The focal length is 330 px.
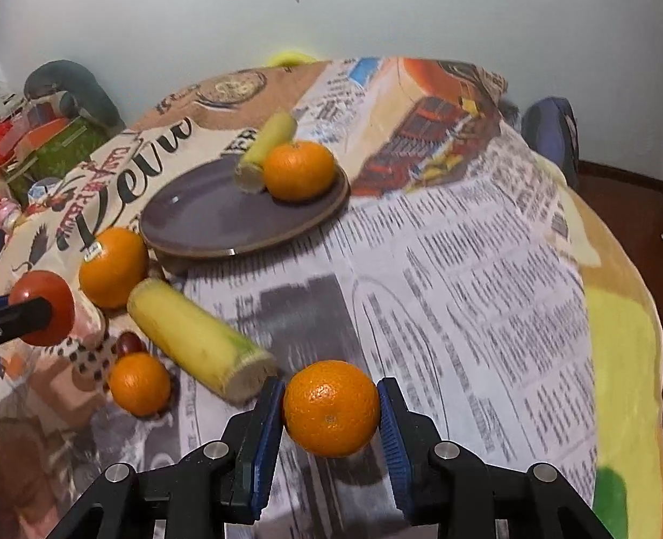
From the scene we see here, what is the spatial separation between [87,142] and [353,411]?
1764mm

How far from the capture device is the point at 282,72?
1.863ft

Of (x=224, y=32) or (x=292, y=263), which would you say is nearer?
(x=292, y=263)

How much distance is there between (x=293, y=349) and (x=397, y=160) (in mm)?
221

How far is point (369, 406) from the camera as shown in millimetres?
99

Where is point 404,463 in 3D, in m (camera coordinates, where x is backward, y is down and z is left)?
(-0.069, 0.046, -0.018)

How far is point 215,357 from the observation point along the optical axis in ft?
0.52

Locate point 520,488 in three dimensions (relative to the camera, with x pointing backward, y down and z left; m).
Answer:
(-0.056, 0.049, -0.045)

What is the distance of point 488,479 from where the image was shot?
0.06m

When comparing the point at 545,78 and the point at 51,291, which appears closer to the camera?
the point at 51,291

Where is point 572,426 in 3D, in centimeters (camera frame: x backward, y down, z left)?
(-13.0, 8.0, -13.3)

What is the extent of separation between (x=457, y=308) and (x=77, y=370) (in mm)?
274

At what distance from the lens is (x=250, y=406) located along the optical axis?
0.549ft

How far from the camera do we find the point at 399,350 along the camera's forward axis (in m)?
0.18

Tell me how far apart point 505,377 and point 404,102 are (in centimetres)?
37.5

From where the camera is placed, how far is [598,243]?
0.24m

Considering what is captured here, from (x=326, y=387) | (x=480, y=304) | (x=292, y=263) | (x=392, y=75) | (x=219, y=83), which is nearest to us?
(x=326, y=387)

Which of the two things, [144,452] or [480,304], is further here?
[480,304]

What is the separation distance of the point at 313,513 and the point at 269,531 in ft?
0.08

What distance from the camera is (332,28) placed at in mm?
1049

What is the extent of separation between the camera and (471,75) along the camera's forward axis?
0.47 meters

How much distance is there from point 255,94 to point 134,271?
1.414 ft

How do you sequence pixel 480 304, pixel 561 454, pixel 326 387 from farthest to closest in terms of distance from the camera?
pixel 480 304 > pixel 561 454 > pixel 326 387
